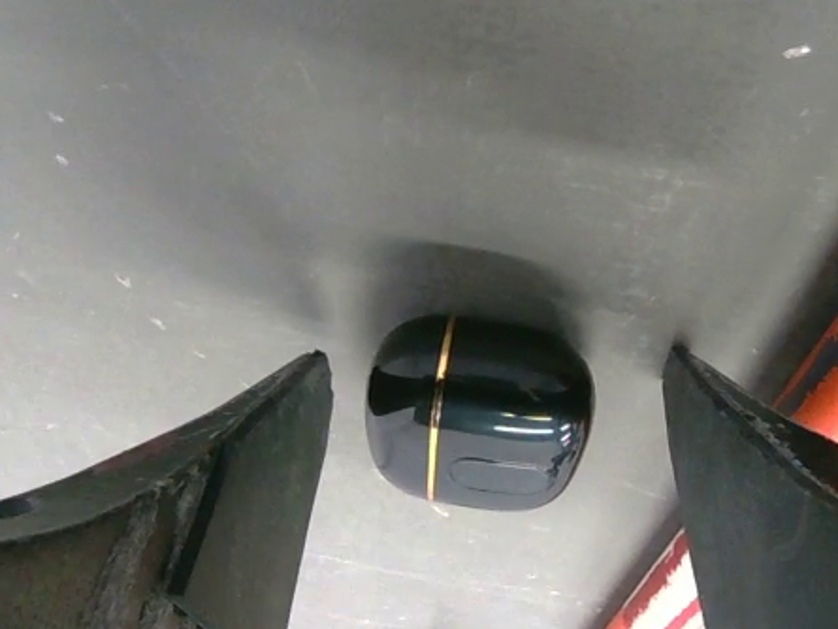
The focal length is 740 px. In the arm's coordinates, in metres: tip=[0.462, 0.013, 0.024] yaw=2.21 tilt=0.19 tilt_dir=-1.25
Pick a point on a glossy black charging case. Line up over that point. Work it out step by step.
Glossy black charging case: pixel (481, 403)
Where the gripper would land: (497, 367)
Error right in the image ≈ -0.001 m
Error up in the image ≈ 0.009 m, ignoring height (the point only appears below the landing spot because of the viewpoint)
Image right, in the arm's axes = (cos(yaw), sin(yaw)) = (cos(2.21), sin(2.21)) = (-0.597, 0.803)
Image up, in the arm's axes = (-sin(yaw), cos(yaw)) = (-0.803, -0.597)
Move = error right · image right + error up · image up = -0.001 · (-0.597, 0.803) + 0.009 · (-0.803, -0.597) = (-0.007, -0.006) m
Target = tip + move = (0.462, 0.013) + (-0.007, -0.006) = (0.455, 0.007) m
Length of the move = √((-0.007)² + (-0.006)²) = 0.009 m
Lined up before moving (within 0.02 m)? 0.009 < 0.02, so yes
